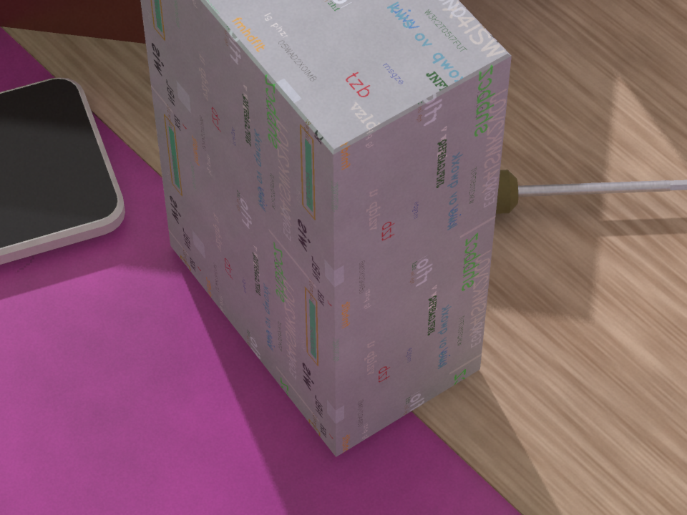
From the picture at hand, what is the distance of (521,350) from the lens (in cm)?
70.3

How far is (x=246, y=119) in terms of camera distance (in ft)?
1.941

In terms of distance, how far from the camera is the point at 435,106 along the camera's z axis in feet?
1.837

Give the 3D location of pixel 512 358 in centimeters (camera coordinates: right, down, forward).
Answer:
(5.6, 3.3, 70.2)

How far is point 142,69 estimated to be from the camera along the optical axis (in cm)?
77.0

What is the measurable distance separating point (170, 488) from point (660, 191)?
0.197 meters

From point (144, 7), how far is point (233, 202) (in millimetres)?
65

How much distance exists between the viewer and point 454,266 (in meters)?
0.633

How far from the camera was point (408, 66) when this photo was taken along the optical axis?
56.2 centimetres

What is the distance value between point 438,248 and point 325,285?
37 millimetres

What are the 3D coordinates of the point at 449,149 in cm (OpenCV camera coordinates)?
(2.9, -2.9, 58.1)

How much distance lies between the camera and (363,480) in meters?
0.678

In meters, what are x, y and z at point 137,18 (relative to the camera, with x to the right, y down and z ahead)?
(-0.074, -0.086, 0.766)

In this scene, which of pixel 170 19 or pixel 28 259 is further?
pixel 28 259

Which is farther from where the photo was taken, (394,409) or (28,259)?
(28,259)

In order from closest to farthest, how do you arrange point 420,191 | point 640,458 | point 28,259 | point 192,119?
point 420,191 < point 192,119 < point 640,458 < point 28,259

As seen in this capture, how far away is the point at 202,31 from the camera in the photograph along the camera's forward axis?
23.12 inches

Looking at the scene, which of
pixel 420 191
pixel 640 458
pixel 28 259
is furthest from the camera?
pixel 28 259

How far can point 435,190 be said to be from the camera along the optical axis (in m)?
0.593

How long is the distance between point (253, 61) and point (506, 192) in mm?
179

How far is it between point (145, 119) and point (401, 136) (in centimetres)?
21.5

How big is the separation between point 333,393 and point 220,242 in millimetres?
63

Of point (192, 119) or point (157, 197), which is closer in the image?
point (192, 119)
